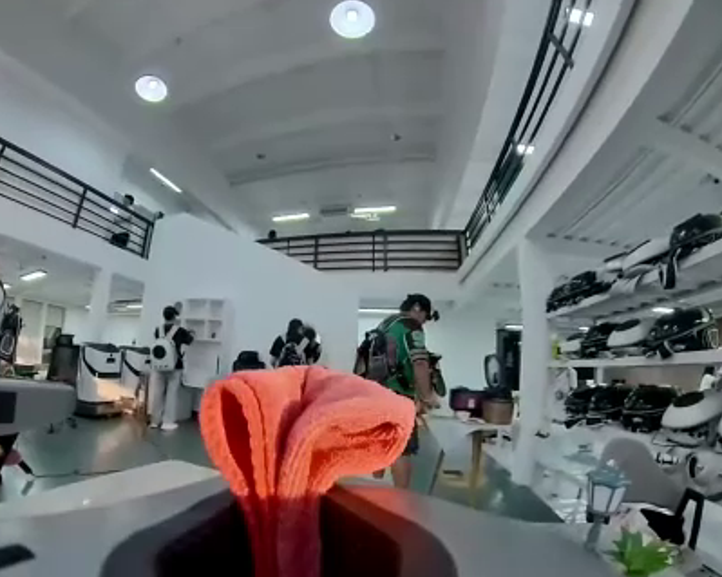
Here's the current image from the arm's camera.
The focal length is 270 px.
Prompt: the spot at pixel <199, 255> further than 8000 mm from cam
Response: no

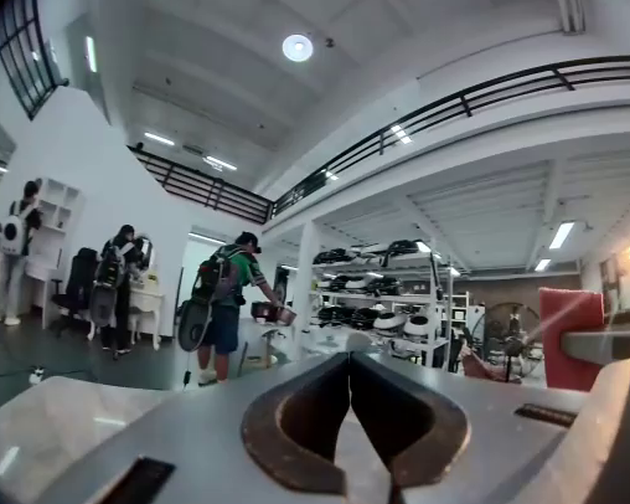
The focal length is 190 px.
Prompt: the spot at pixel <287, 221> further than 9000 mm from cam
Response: no

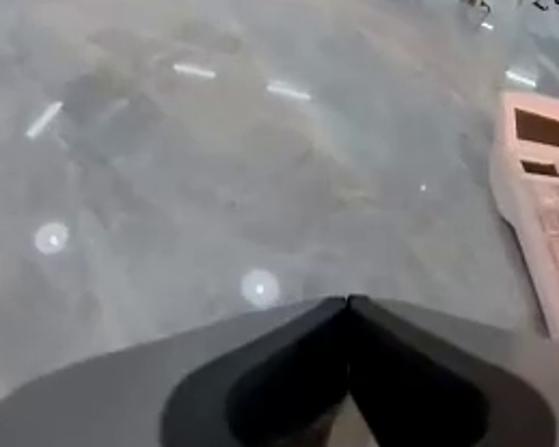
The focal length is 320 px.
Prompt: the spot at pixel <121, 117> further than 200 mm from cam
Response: no

